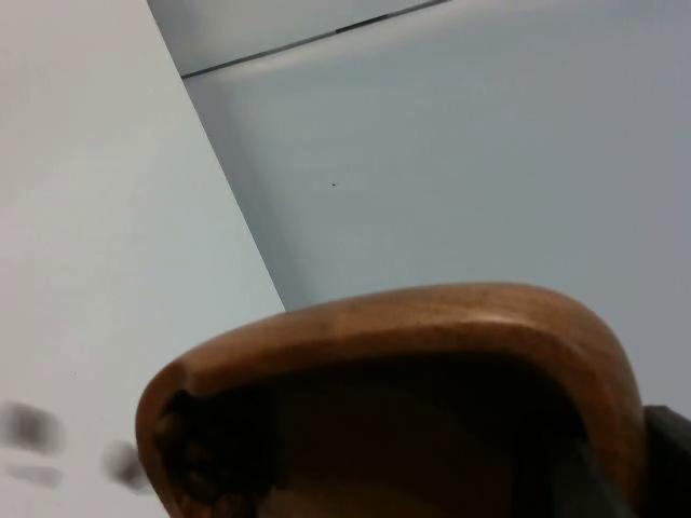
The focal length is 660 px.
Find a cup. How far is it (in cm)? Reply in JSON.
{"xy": [432, 336], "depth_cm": 10.9}
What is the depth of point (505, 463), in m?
0.13
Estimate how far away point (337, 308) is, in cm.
12.1
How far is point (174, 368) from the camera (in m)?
0.13
